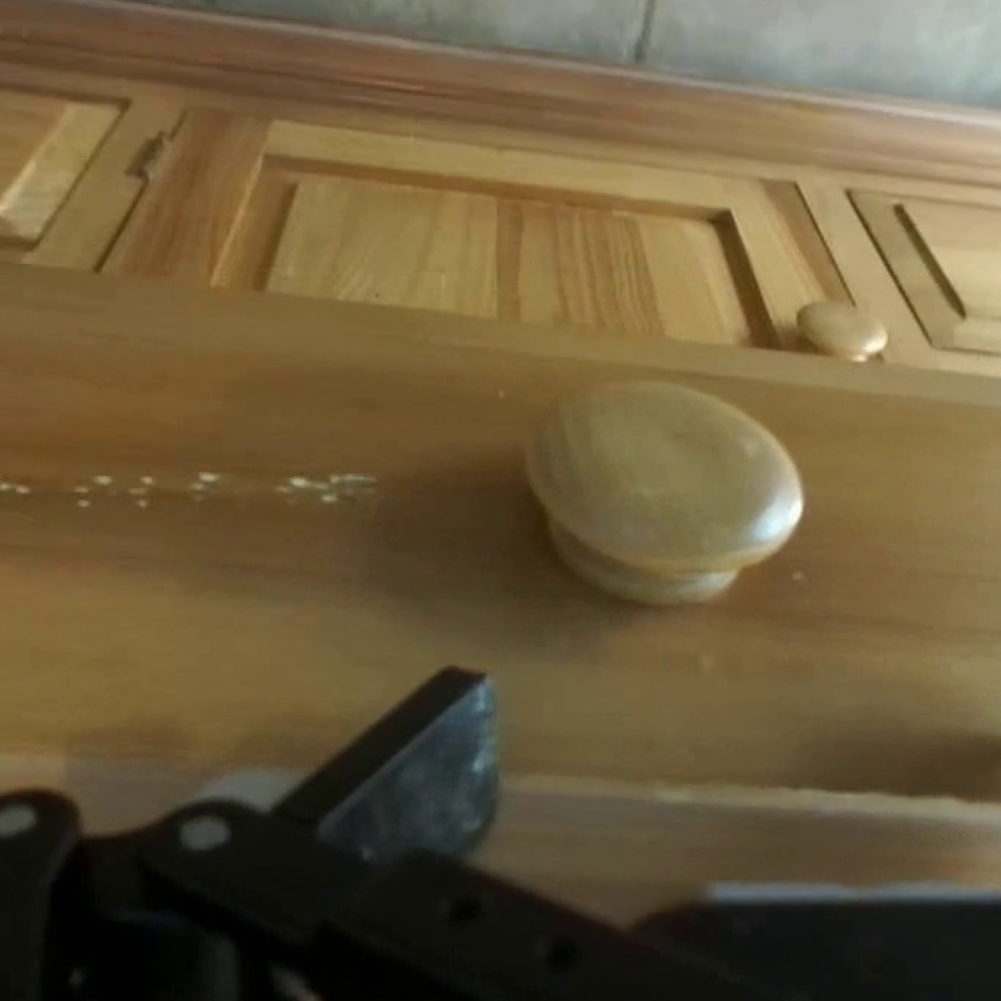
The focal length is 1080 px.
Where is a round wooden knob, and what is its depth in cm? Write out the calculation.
Position in the image: (841, 328)
Edge pixels: (798, 317), (886, 342)
Apparent size = √((886 - 798)² + (342 - 317)²) = 91 px
Physical size ≈ 4.4 cm
Depth = focal length × physical size / apparent size = 1080 × 4.4 / 91 = 52.2 cm
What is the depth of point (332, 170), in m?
0.609
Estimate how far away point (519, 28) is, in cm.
76.1
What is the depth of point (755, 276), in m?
0.581
